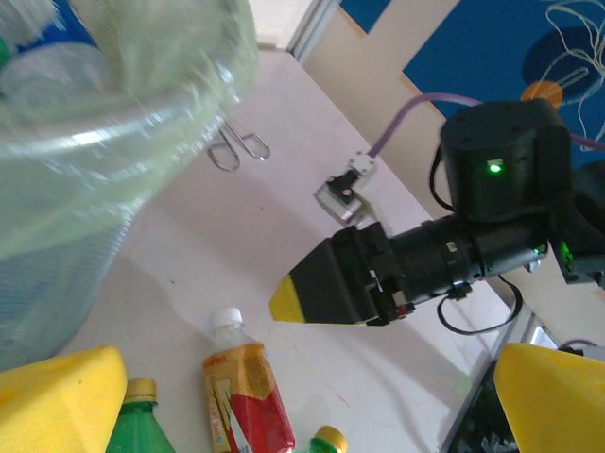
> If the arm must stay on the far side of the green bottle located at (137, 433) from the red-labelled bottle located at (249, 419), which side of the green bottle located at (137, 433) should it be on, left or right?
left
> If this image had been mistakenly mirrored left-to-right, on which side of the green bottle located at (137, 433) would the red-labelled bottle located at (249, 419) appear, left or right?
left
